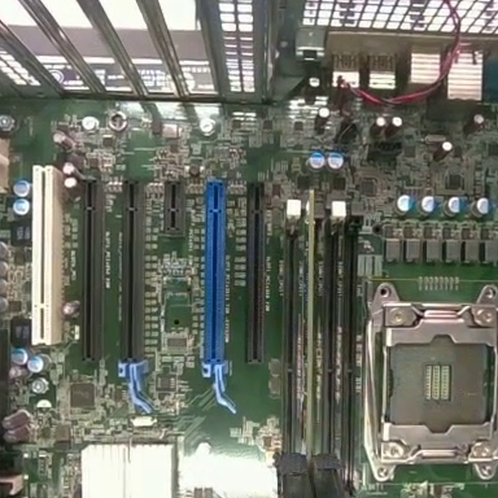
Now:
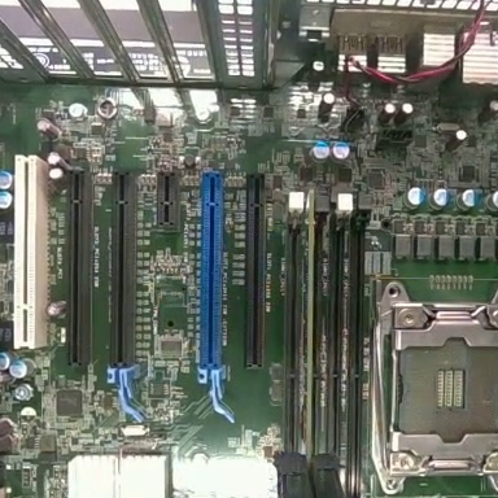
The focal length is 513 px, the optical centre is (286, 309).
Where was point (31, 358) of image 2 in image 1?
[47, 354]
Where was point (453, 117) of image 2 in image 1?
[440, 129]
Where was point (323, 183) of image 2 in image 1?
[319, 191]
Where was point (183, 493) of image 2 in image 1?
[188, 480]
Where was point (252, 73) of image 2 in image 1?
[252, 89]
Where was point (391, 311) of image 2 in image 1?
[381, 310]
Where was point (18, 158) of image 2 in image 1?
[36, 169]
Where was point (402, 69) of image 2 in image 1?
[392, 85]
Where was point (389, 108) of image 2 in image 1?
[380, 121]
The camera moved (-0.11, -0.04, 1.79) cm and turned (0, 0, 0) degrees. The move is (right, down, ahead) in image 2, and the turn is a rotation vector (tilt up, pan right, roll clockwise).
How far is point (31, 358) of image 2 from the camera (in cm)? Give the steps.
Match in image 1: (47, 354)
Lens distortion: small
Without the rotation = (47, 354) rotated by (0, 0, 0) degrees = (47, 354)
Shift in x = 47 - 31 = 16 px
Pixels from centre = 47 - 286 = -239 px
Depth = (focal length × move right - pixels from centre × move ahead) / shift = (513 × (-0.11) - (-239) × 1.79) / 16 = (-56.43 - (-427.81)) / 16 = 371.38 / 16 = 23.2 cm
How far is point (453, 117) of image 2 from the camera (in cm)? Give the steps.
Match in image 1: (440, 129)
Lens distortion: small
Without the rotation = (440, 129) rotated by (0, 0, 0) degrees = (440, 129)
Shift in x = 440 - 453 = -13 px
Pixels from centre = 440 - 286 = 154 px
Depth = (focal length × move right - pixels from centre × move ahead) / shift = (513 × (-0.11) - 154 × 1.79) / (-13) = (-56.43 - 275.66) / (-13) = -332.09 / (-13) = 25.5 cm
